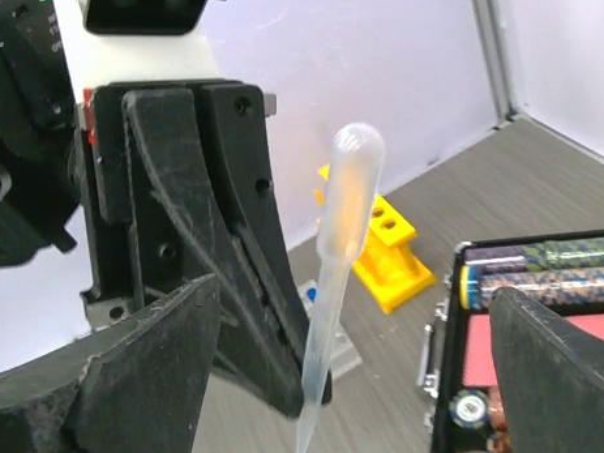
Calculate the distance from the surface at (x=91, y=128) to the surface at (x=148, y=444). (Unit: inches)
My estimate is 5.3 inches.
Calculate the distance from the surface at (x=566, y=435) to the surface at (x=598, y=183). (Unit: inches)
My estimate is 28.5 inches.
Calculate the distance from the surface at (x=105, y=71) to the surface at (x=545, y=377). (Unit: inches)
My estimate is 7.2 inches.
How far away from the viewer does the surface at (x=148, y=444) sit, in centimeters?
Close to 10.2 centimeters.
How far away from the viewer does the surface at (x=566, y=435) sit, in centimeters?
About 8.6 centimeters from the camera.
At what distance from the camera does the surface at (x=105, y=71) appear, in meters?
Around 0.212 meters.
